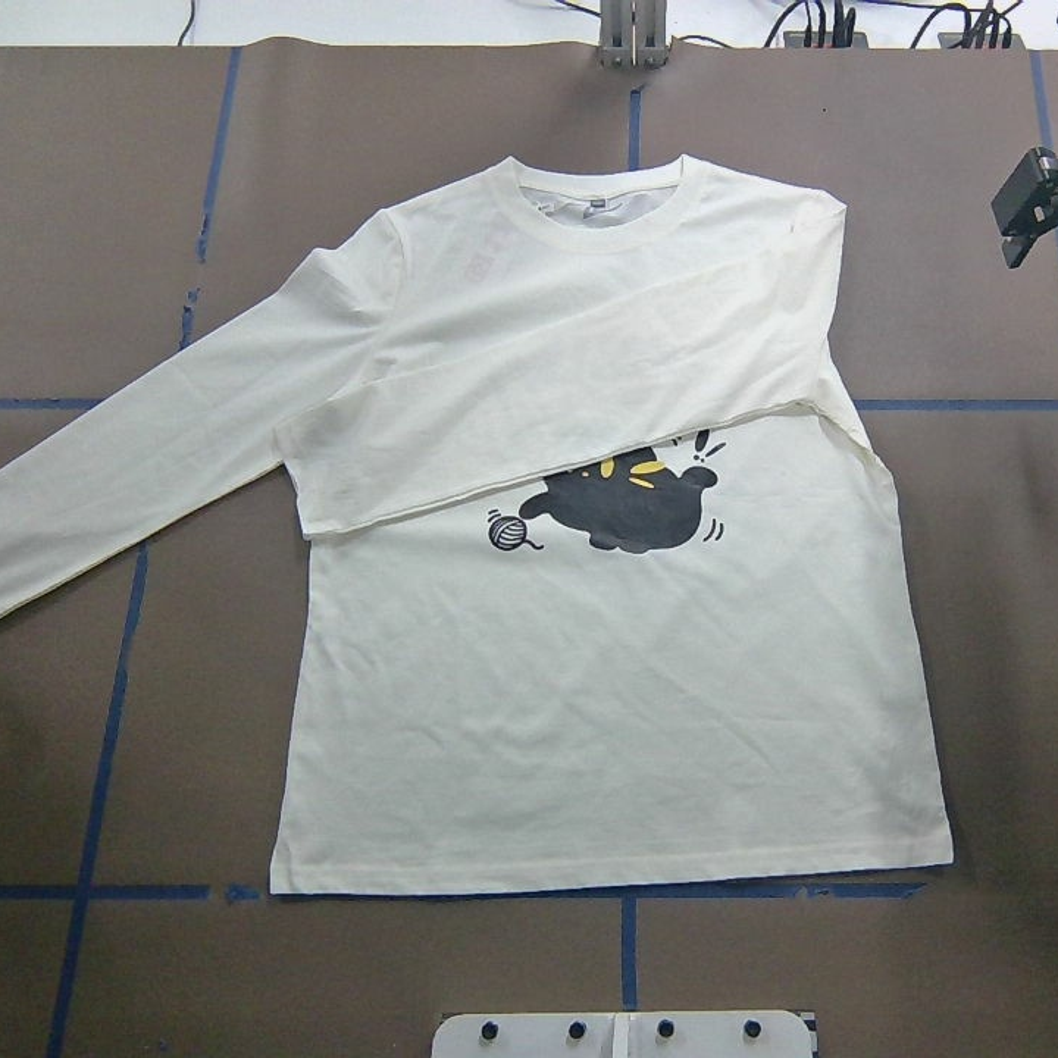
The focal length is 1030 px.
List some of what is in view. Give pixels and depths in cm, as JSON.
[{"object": "white mounting column", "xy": [710, 1033], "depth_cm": 71.1}, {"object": "aluminium frame post", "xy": [634, 33], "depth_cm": 99.1}]
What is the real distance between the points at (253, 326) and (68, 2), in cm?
60.1
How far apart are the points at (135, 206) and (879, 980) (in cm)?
93.6
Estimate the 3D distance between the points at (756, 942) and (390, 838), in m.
0.280
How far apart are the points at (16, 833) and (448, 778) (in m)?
0.320
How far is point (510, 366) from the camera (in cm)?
90.3
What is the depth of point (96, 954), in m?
0.736
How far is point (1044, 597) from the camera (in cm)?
83.9
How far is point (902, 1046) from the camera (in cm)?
72.1
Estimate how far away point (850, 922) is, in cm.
75.3
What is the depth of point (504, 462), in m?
0.868
